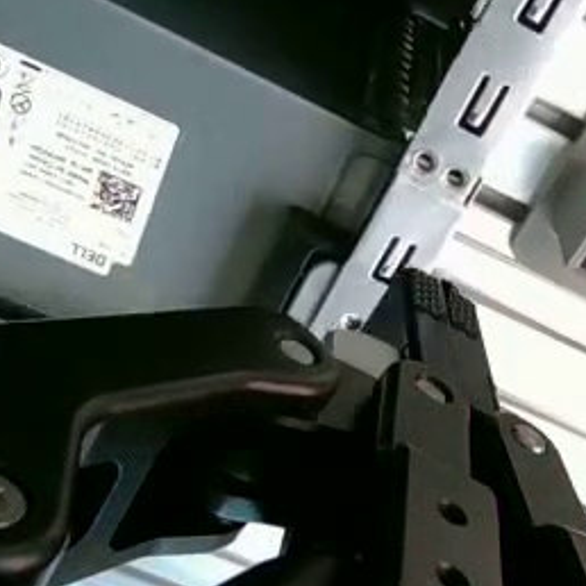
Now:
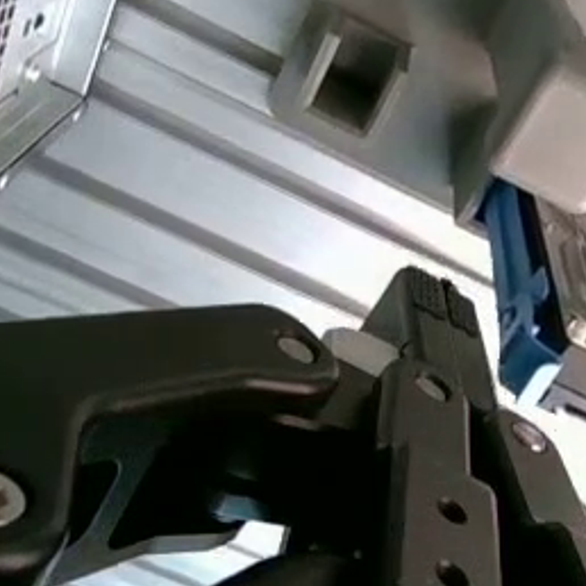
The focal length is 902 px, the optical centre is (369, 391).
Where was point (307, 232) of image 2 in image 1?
[528, 356]
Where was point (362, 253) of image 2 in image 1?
[577, 374]
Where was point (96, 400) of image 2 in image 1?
on the gripper
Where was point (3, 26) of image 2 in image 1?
hidden
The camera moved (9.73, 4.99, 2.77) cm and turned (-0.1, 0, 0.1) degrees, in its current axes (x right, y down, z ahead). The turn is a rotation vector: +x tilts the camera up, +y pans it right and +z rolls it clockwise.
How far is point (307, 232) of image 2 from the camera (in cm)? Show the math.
Same point in image 1: (528, 356)
Lens distortion: small
With the camera's turn undone = (528, 356) rotated by (0.1, 0, -0.1) degrees = (528, 354)
Disparity in x = 528 - 307 = 221 px
Pixels from centre = 528 - 369 = 159 px
Depth = (focal length * move right - pixels from centre * move ahead) / disparity = (902 * 9.73 - 159 * 2.77) / 221 = (8776.46 - 440.43) / 221 = 8336.03 / 221 = 37.7 cm
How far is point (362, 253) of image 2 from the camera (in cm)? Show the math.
Same point in image 1: (577, 374)
Lens distortion: small
With the camera's turn undone = (577, 374) rotated by (0.1, 0, -0.1) degrees = (577, 372)
Disparity in x = 577 - 362 = 215 px
Pixels from centre = 577 - 369 = 208 px
Depth = (focal length * move right - pixels from centre * move ahead) / disparity = (902 * 9.73 - 208 * 2.77) / 215 = (8776.46 - 576.16) / 215 = 8200.3 / 215 = 38.1 cm
